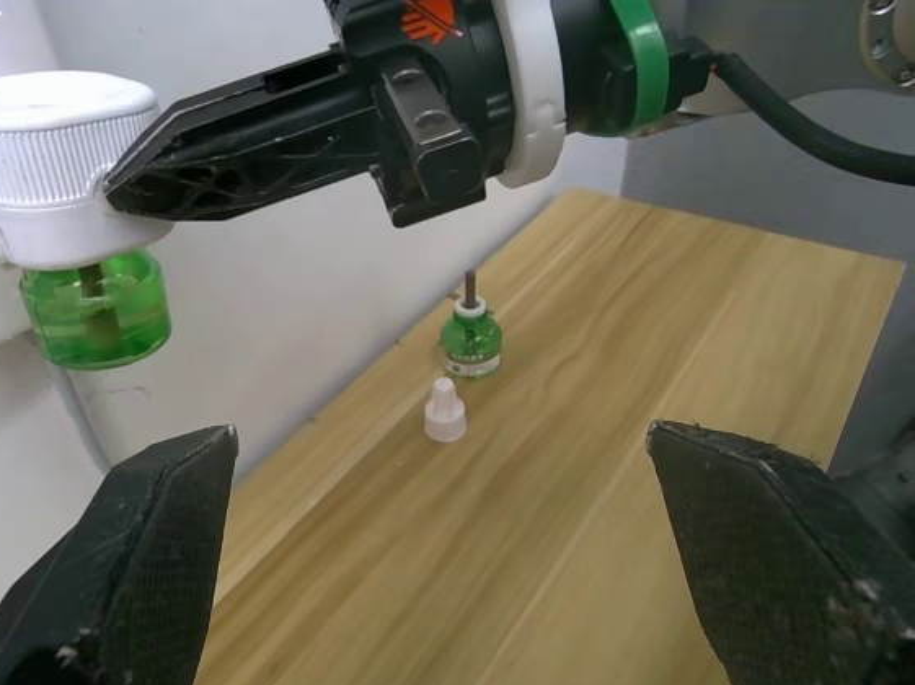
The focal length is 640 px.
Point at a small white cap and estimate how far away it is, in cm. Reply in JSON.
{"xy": [446, 411], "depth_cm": 43.7}
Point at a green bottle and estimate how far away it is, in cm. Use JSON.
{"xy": [470, 335], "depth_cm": 47.2}
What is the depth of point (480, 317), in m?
0.47
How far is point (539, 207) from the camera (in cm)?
65.4
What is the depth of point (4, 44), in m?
0.19
